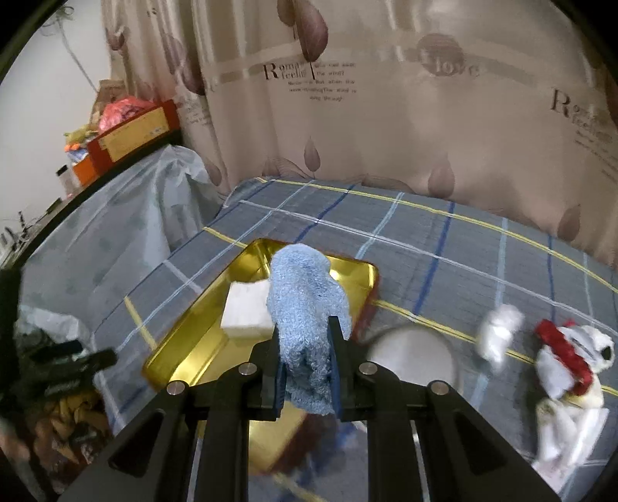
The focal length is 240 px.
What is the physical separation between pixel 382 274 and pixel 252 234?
0.781 feet

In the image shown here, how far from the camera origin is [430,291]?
10.55 inches

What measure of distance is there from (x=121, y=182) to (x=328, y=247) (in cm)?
71.9

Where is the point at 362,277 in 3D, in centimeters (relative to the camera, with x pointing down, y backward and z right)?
(1.8, -26.9, 6.4)

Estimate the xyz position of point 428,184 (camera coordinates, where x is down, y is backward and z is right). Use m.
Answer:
(-0.145, -0.387, 0.226)

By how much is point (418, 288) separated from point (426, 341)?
10.4 cm

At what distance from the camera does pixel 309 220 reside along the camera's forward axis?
417 mm

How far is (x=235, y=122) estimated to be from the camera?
0.47 m

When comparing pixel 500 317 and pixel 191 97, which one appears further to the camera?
pixel 191 97

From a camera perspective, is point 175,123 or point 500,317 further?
point 175,123

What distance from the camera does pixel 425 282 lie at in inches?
11.02

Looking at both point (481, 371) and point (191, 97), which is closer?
point (481, 371)

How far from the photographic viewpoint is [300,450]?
6.27 inches

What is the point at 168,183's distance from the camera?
708mm

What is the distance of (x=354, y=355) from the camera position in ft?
0.28

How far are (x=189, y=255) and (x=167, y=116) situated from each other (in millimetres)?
615

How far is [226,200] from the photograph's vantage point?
0.58 metres
